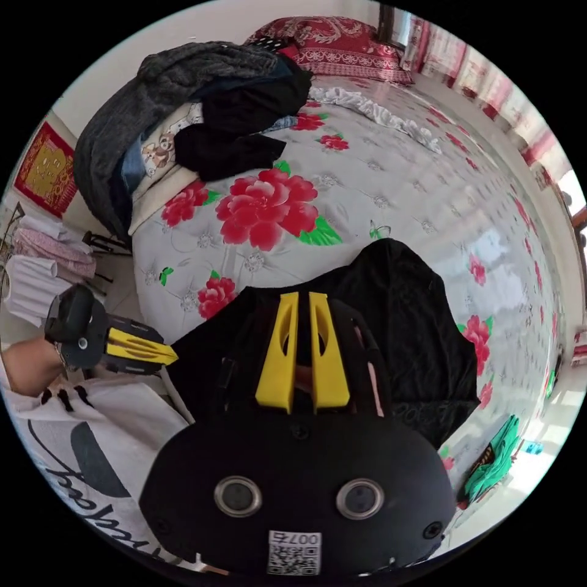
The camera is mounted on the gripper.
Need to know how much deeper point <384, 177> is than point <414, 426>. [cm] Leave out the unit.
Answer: 7.9
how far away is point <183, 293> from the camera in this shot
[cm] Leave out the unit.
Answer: 25.3
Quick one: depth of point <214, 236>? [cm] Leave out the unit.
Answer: 26.8
